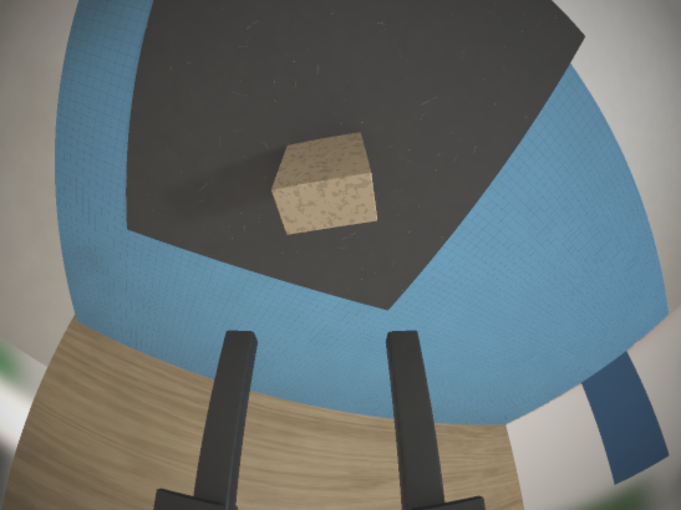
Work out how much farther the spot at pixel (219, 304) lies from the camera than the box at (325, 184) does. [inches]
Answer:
8.0
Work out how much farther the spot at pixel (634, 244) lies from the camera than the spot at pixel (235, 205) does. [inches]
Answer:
1.9
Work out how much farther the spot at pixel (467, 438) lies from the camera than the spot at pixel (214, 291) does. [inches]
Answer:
16.7
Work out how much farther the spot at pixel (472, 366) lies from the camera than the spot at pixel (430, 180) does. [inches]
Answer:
10.3
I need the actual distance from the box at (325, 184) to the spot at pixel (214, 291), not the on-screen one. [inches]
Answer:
10.2
